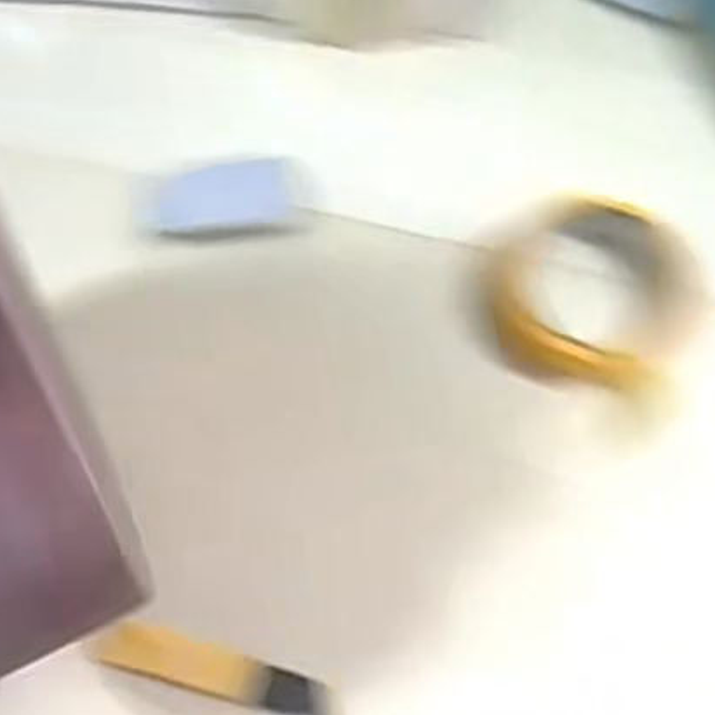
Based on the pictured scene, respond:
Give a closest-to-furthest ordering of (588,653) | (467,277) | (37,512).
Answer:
1. (37,512)
2. (588,653)
3. (467,277)

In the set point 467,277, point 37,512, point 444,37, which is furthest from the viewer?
point 444,37

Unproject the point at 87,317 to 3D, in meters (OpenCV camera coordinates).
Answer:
(-0.130, -0.019, 0.564)

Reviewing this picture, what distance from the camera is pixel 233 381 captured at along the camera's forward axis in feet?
1.835

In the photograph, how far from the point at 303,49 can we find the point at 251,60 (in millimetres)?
45

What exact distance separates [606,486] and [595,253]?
0.124 meters

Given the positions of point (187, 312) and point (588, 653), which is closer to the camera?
point (588, 653)

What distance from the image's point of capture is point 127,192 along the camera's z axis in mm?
588

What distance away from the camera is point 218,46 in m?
0.684

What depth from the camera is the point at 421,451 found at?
0.548m

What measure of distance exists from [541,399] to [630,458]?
0.050 metres

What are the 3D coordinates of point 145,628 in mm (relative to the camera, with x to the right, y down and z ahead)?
(-92, 118, 508)

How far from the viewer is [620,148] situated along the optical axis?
0.705m

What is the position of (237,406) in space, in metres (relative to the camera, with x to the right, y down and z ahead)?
(-0.057, 0.023, 0.554)

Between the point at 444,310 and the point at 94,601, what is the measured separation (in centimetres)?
24.8

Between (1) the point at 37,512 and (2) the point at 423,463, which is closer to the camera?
(1) the point at 37,512

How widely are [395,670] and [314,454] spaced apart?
0.105m

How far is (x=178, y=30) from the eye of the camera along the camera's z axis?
26.43 inches

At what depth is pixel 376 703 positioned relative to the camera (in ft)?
1.674

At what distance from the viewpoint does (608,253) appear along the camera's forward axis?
1.922 feet

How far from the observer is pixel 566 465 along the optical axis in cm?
54.4

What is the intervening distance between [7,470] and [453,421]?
248mm

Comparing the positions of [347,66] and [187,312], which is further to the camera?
[347,66]
